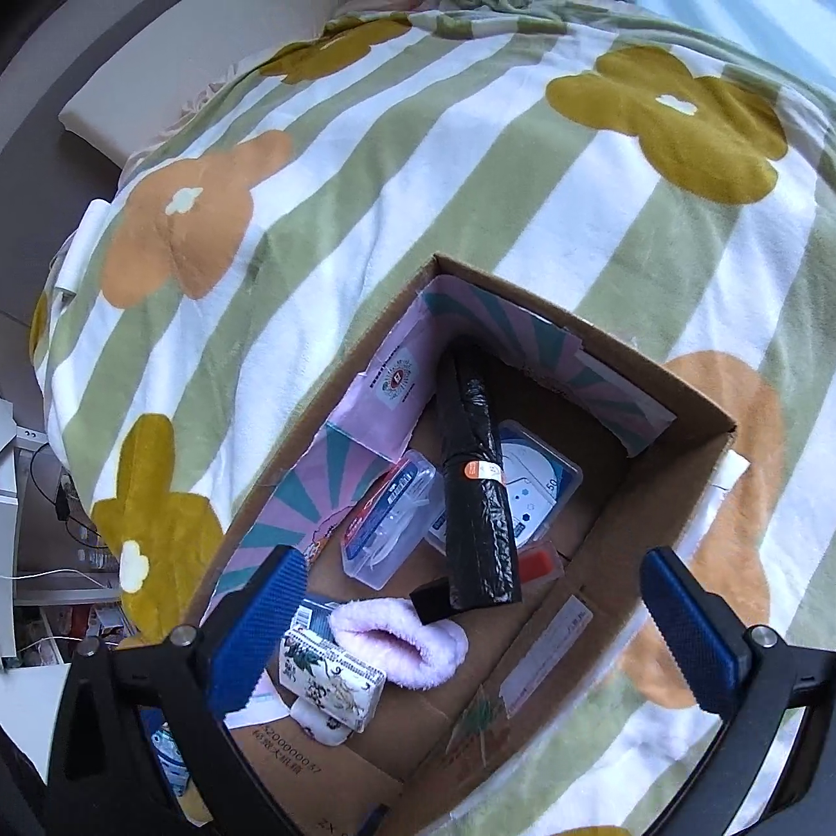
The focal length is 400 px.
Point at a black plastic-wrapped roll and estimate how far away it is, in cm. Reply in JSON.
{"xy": [478, 521], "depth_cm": 18.2}
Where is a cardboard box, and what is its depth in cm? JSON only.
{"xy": [572, 631], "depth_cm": 16.4}
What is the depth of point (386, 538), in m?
0.21
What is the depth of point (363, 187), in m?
0.30
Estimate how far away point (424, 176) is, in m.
0.29
